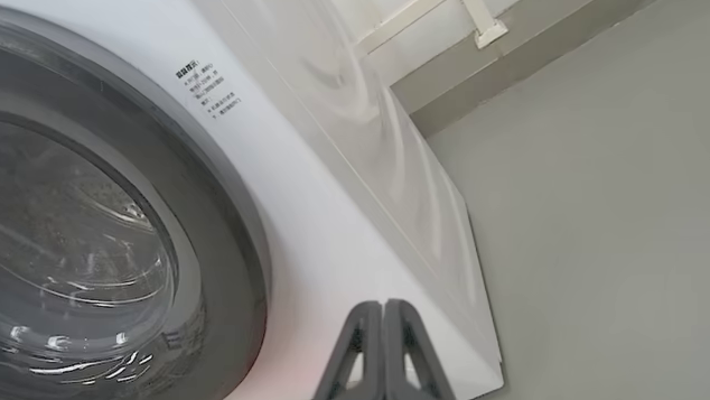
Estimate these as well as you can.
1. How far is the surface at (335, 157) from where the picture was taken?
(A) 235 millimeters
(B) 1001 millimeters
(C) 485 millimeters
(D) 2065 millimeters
(C)
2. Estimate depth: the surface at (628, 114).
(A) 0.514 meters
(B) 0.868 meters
(B)
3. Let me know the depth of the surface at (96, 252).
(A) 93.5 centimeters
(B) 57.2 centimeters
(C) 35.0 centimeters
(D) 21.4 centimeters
(B)
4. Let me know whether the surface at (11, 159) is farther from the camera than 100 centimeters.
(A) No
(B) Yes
(A)
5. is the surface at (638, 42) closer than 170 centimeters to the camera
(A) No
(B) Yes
(B)
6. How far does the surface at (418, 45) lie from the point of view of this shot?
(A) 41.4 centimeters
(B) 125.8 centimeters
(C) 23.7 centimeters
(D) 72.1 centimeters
(B)
